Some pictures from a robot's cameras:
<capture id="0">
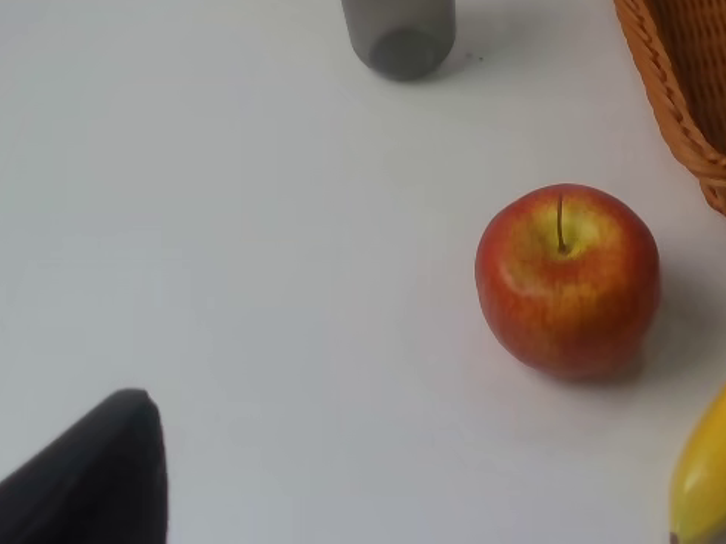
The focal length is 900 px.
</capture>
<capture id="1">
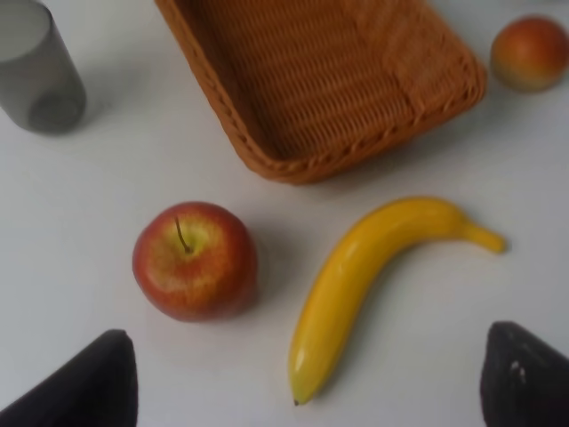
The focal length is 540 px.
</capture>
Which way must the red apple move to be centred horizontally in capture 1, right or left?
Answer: Right
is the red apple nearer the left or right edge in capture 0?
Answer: Right
